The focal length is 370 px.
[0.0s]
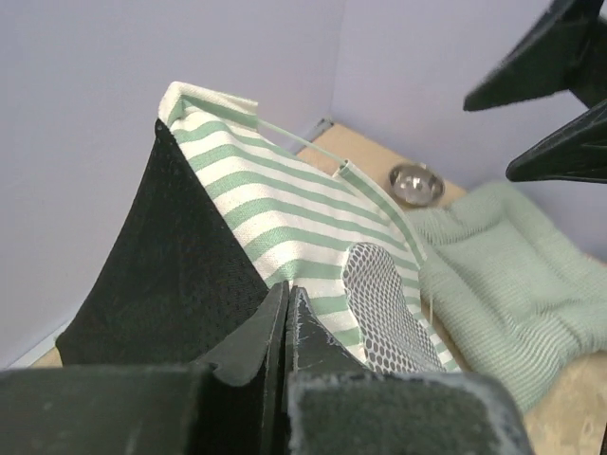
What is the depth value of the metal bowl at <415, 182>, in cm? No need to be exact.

80 centimeters

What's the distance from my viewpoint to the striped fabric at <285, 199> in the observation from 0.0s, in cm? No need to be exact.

19 centimeters

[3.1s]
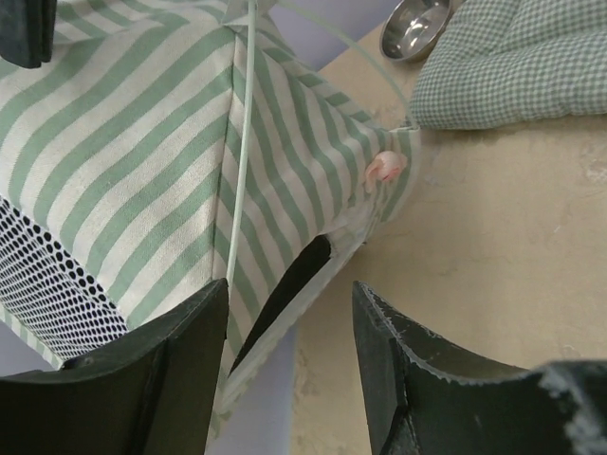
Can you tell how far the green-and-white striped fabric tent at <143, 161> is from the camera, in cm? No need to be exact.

18 centimeters

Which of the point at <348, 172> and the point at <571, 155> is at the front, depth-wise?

the point at <348, 172>

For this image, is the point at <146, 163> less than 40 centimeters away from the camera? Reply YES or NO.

YES

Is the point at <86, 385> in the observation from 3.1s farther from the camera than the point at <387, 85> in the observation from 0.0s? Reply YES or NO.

NO

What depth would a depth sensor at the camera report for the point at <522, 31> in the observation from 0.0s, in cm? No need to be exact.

60 centimeters

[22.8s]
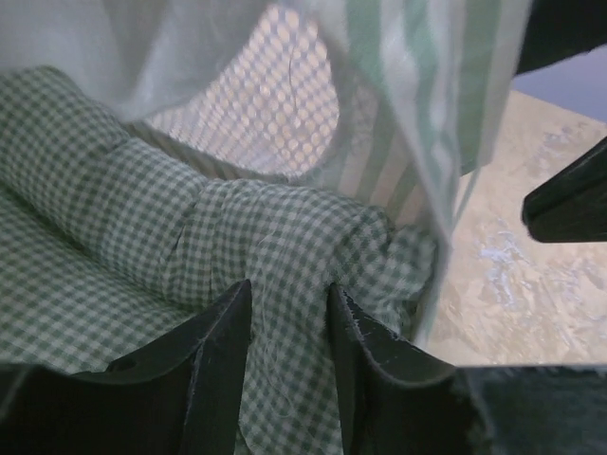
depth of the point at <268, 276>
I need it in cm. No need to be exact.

15 centimeters

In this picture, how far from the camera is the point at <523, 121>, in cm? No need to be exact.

37 centimeters

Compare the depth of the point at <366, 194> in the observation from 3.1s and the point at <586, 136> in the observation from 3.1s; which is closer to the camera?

the point at <366, 194> in the observation from 3.1s

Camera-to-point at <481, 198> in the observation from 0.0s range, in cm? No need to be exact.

71 centimeters

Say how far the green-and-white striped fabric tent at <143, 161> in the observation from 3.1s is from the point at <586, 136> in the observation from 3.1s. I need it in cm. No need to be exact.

38 centimeters

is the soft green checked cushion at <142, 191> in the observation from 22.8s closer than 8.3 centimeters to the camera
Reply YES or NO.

NO

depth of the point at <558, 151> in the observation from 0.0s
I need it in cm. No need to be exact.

20 centimeters

